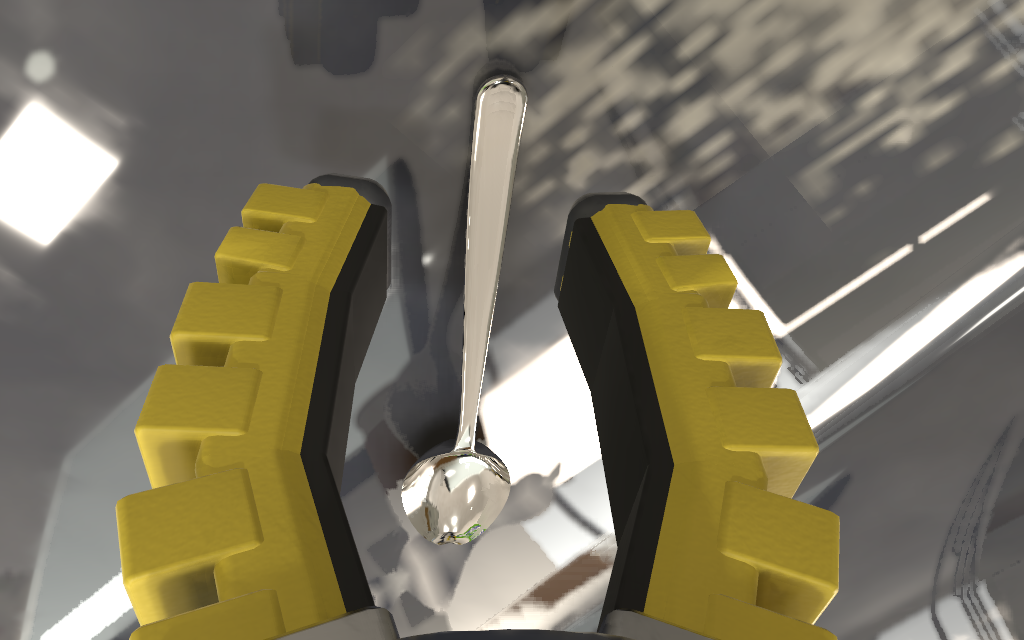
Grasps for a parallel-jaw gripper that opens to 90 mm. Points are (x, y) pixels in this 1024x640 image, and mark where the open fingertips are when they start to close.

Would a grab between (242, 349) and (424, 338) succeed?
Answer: No

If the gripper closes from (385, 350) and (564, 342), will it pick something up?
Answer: Yes

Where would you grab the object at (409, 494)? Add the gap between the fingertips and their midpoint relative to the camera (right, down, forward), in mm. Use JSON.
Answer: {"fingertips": [[405, 390], [525, 387]], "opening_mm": 29, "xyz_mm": [-11, 17, 200]}

